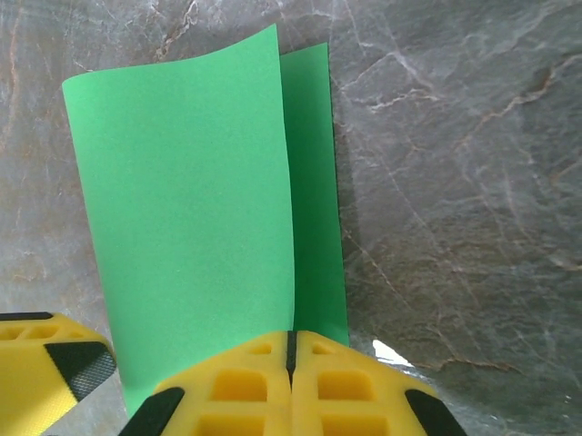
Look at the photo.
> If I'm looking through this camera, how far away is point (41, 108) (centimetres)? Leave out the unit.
20.3
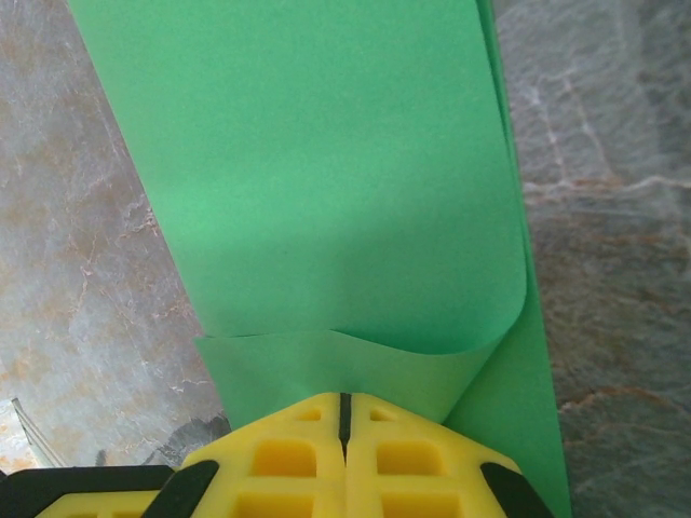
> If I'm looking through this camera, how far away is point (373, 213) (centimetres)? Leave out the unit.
7.3
